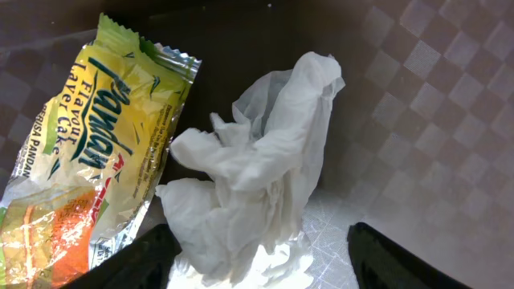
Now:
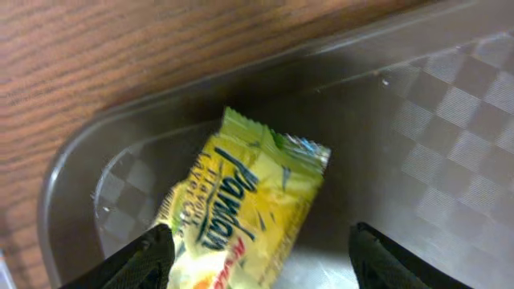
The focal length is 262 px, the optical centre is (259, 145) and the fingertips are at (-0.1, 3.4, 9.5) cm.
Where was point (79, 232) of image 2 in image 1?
out of view
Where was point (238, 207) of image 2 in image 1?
[114, 122]
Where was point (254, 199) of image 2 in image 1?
[128, 112]
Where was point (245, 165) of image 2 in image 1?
[120, 77]
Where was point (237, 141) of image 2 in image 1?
[111, 51]
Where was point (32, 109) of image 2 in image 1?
out of view
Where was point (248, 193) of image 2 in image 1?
[124, 106]
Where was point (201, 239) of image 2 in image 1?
[79, 156]
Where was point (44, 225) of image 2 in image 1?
out of view
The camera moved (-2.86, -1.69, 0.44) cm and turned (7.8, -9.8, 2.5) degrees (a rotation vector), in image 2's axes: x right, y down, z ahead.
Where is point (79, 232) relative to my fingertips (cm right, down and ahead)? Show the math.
Same point in image 1: out of view, so can't triangulate
Depth by eye ≈ 11.6 cm
Right of the camera = (x - centre x) × depth / focal length = (79 - 259) × 11.6 / 262 = -8.0 cm
Down from the camera = (y - centre y) × depth / focal length = (232 - 145) × 11.6 / 262 = 3.9 cm
From the fingertips = (right, down, depth) - fingertips = (-8.0, 3.9, 11.6) - (-0.1, 3.4, 9.5) = (-7.9, 0.5, 2.1) cm
Between the fingers? no
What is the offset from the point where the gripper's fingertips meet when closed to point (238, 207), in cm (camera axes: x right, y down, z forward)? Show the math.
Same point in image 1: (114, 122)
Lens distortion: small
Without the rotation = (114, 122) rotated by (-7.8, 9.8, -2.5) degrees = (168, 163)
Disparity in x = 168 - 238 = -70 px
Pixels from centre = 168 - 259 = -91 px
Depth = (focal length × move right - pixels from centre × move ahead) / disparity = (262 × (-2.86) - (-91) × 0.44) / (-70) = (-749.32 - (-40.04)) / (-70) = -709.28 / (-70) = 10.1 cm
Right of the camera = (x - centre x) × depth / focal length = (238 - 259) × 10.1 / 262 = -0.8 cm
Down from the camera = (y - centre y) × depth / focal length = (207 - 145) × 10.1 / 262 = 2.4 cm
From the fingertips = (right, down, depth) - fingertips = (-0.8, 2.4, 10.1) - (-0.1, 3.4, 9.5) = (-0.7, -1.0, 0.6) cm
Between the fingers? maybe
